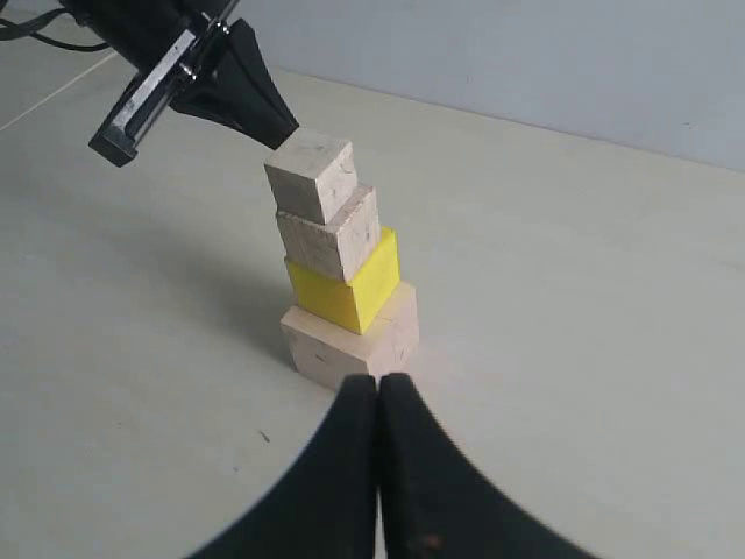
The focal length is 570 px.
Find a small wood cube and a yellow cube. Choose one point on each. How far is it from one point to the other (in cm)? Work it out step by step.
Small wood cube: at (311, 171), depth ≈ 33.6 cm
Yellow cube: at (350, 305), depth ≈ 41.0 cm
Difference in the image plane ≈ 8.7 cm
Depth difference = 41.0 - 33.6 = 7.4 cm
Straight-line distance = √(difference in the image plane² + depth difference²) = √(8.7² + 7.4²) = 11.4 cm
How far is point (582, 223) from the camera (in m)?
0.60
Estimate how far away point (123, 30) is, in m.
0.33
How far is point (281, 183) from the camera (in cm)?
35.3
